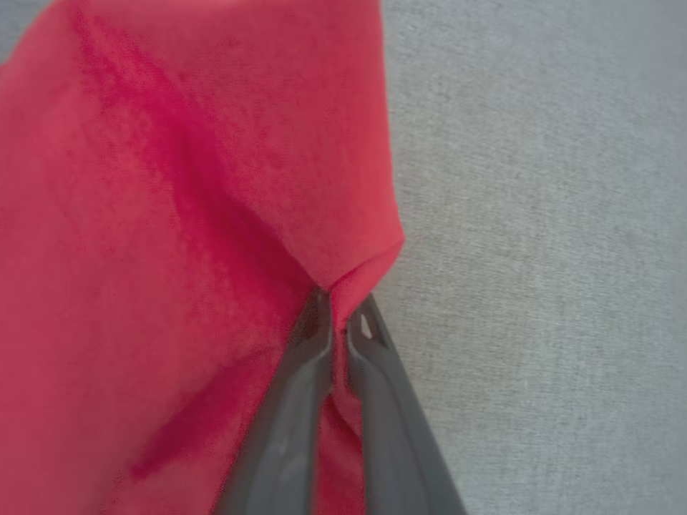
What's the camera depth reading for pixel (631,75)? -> 194 mm or so.
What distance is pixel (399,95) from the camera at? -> It's about 149 mm away.
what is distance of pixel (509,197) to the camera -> 155 mm from the camera.
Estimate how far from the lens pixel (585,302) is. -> Looks like 157 mm.
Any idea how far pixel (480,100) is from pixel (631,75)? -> approx 110 mm
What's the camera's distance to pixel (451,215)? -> Around 146 mm.
